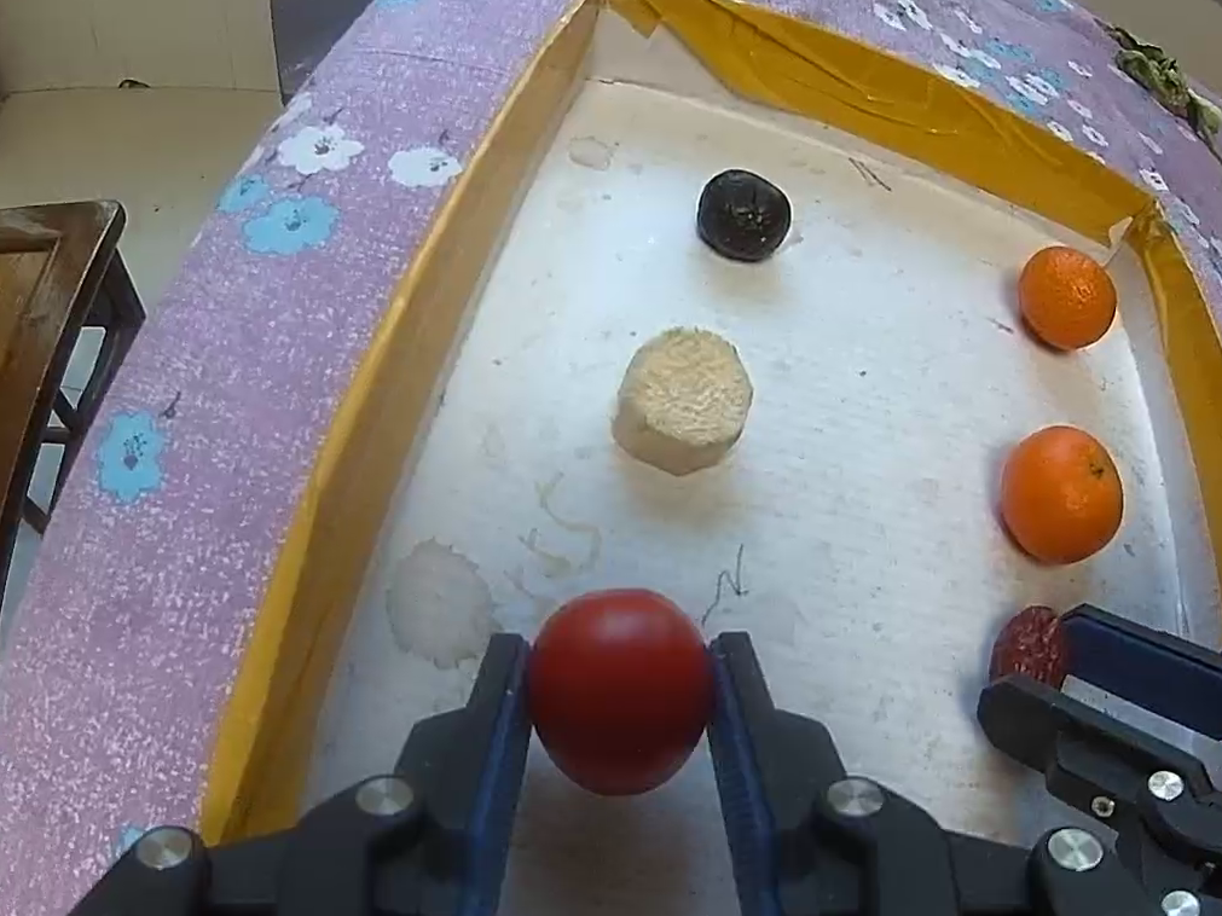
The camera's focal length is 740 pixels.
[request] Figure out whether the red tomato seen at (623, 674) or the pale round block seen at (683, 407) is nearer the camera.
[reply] the red tomato
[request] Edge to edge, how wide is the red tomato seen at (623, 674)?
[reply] 28 millimeters
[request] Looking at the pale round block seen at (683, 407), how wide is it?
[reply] 28 millimeters
